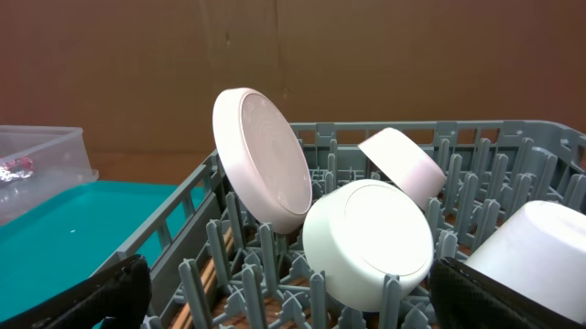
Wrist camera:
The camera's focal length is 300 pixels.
Is the white cup at 529,256 found on the right side of the jaws from the camera's view? Return a boolean.
Answer:
True
Given the gripper's current pointing direction, how far ahead of the fingertips is the white cup at 529,256?
Answer:
Approximately 8cm
